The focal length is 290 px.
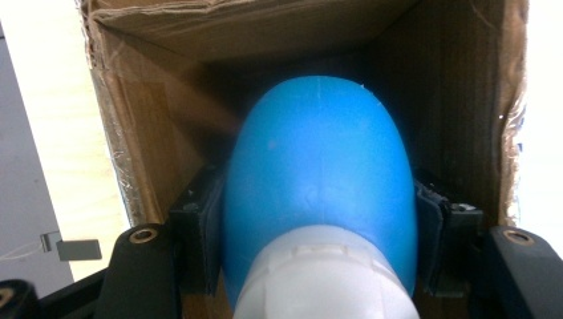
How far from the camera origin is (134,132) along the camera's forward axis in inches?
3.05

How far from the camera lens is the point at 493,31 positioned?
2.61 inches

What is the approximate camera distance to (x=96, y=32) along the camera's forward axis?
2.62 inches

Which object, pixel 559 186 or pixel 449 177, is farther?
pixel 559 186

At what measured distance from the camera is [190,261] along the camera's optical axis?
7.5cm

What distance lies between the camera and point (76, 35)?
24.3cm

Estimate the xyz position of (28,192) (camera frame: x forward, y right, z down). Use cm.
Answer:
(93.0, -82.2, 10.7)

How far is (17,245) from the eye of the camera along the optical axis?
970 millimetres

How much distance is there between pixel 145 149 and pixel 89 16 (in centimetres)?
3.4

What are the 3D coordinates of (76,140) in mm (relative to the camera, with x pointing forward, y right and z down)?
(261, -187, -17)

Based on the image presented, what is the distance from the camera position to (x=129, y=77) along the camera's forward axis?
0.255ft

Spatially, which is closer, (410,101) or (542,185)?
(410,101)

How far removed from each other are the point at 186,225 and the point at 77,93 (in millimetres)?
250

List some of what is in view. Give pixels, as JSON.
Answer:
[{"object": "blue white-capped plastic bottle", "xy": [319, 192]}]

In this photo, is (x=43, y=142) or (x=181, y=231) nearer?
(x=181, y=231)

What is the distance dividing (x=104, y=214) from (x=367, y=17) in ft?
0.936

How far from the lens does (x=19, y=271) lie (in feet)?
3.248
